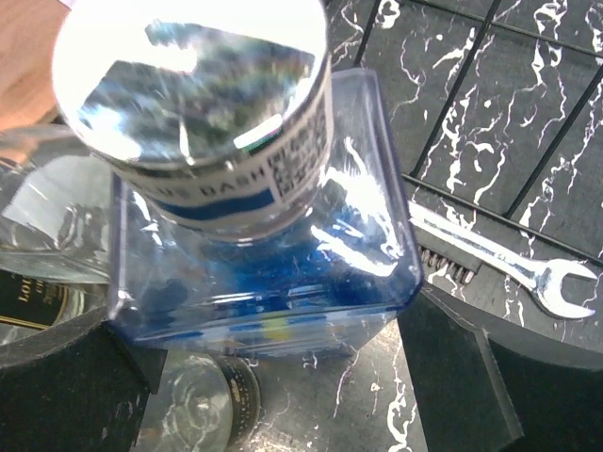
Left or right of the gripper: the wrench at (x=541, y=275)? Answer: Right
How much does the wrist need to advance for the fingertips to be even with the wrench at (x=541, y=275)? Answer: 3.8 inches
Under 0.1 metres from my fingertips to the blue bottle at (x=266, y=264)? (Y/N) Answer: Y
